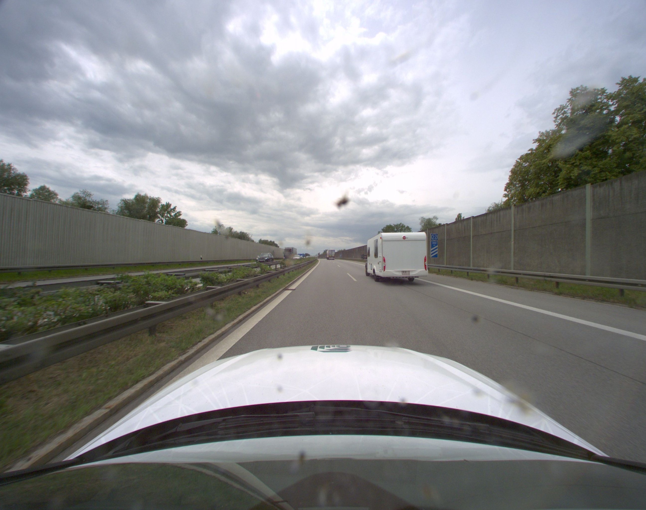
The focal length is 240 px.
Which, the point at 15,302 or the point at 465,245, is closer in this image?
the point at 15,302

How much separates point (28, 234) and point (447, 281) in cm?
2415

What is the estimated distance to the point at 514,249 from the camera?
45.3 ft

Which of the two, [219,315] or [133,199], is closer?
[219,315]

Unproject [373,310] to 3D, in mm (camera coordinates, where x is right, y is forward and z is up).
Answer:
(1258, 6616, -1531)

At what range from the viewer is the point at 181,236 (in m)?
28.6

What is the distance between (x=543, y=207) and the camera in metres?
11.9

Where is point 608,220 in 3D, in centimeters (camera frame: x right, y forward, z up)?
(1063, 915, 122)

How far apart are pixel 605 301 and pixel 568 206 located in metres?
5.18

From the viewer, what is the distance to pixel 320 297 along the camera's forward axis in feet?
28.5

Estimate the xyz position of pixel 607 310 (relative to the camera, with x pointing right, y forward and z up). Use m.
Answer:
(7.16, 6.17, -1.43)

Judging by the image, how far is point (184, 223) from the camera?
198 ft

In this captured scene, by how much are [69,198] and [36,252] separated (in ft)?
170

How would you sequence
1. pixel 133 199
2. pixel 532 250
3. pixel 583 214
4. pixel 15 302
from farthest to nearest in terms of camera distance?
pixel 133 199 > pixel 532 250 > pixel 583 214 > pixel 15 302

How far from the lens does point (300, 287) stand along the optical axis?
37.8 feet

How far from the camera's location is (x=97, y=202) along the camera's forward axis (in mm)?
52259

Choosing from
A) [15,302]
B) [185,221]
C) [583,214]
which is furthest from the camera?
[185,221]

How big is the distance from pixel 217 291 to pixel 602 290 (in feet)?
39.5

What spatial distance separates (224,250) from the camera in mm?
40641

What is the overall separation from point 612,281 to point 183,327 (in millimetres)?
11724

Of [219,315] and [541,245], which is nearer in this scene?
[219,315]

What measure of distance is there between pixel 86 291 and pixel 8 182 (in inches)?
2148

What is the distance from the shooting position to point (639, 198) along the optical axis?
820 centimetres
